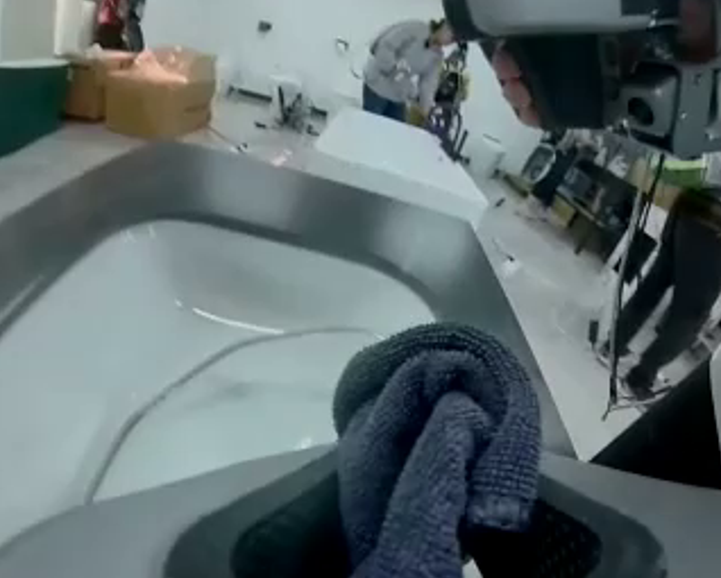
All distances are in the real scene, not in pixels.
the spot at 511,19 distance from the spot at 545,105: 2.7 inches
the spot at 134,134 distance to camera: 93.8 inches
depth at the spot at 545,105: 5.9 inches
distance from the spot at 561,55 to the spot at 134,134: 124.0 inches
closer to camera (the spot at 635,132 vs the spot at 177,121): The spot at 635,132
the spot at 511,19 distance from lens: 3.8 inches
